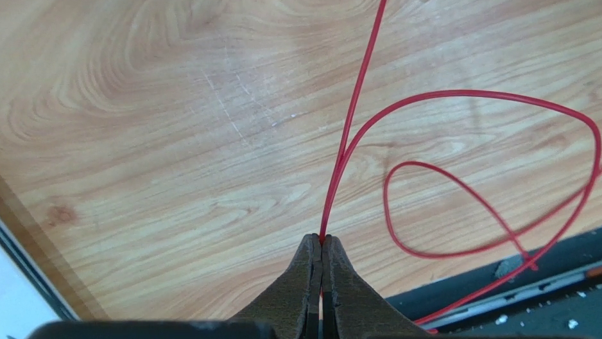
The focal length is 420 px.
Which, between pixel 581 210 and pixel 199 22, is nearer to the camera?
pixel 199 22

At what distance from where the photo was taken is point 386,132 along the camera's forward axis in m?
0.205

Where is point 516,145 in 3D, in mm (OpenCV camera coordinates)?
(108, -12, 204)

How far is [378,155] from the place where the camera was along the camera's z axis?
209 mm

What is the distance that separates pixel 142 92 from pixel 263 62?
0.195ft

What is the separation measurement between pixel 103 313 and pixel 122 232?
0.189 ft

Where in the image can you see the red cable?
(597, 143)

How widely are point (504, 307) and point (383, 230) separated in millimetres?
95

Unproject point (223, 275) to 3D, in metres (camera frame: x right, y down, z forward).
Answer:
(-0.044, 0.060, 0.235)

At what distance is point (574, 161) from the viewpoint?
205 millimetres

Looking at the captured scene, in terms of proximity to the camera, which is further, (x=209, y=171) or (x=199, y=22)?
(x=209, y=171)

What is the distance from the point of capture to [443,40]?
190 mm

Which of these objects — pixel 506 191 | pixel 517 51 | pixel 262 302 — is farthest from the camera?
pixel 506 191

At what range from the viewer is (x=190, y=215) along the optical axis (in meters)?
0.224

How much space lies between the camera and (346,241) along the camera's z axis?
0.739ft

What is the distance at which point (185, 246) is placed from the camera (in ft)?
0.755

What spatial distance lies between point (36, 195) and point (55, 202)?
1.0 cm

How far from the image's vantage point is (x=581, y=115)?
198mm
